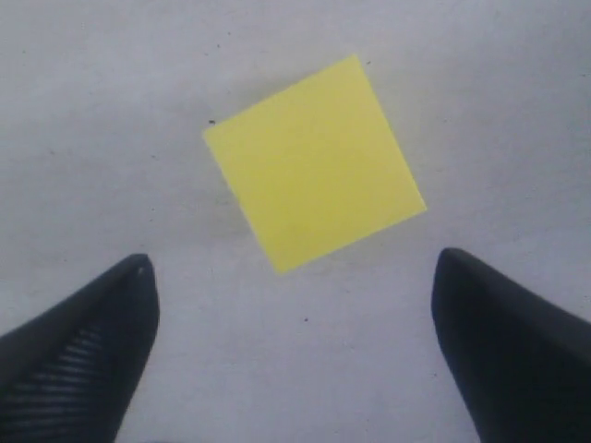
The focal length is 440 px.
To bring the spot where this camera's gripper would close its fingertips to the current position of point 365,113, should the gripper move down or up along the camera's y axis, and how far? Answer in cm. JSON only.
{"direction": "up", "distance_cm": 5.9}

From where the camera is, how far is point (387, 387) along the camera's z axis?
0.234 meters

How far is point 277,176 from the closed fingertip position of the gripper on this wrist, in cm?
5.2

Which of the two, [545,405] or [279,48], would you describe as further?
[279,48]

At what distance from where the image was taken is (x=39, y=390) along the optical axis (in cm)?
6.7

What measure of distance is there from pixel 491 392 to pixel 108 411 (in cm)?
7.7

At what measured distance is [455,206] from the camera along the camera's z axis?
21.6 cm

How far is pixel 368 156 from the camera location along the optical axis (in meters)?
0.156

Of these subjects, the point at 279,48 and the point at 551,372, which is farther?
the point at 279,48

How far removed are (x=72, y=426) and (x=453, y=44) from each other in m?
0.202

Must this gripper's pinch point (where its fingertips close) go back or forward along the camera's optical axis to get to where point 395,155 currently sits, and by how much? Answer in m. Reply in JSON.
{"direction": "forward", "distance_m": 0.035}

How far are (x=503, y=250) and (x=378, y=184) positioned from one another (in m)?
0.099

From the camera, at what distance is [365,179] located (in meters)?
0.157

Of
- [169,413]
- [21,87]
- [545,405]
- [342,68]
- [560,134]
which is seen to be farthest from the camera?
[169,413]

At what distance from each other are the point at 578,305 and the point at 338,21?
0.179 m

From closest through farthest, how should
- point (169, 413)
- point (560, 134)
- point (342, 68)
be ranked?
point (342, 68) → point (560, 134) → point (169, 413)

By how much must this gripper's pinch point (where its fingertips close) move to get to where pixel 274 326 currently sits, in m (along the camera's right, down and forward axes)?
(-0.007, 0.037, 0.113)

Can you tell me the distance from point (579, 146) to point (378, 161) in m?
0.114

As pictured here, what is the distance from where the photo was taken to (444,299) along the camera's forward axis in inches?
4.12

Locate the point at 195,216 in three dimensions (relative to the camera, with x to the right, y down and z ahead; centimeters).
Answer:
(-4.8, 0.8, 22.9)

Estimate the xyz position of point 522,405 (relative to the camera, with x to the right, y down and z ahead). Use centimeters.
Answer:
(3.9, 3.4, 7.4)

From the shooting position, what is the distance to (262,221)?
0.159 meters

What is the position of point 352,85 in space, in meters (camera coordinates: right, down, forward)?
(0.022, -0.040, 0.154)

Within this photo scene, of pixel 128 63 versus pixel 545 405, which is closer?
pixel 545 405

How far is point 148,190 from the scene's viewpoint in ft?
0.751

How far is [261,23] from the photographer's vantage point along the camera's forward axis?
0.211 meters

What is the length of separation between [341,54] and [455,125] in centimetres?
6.3
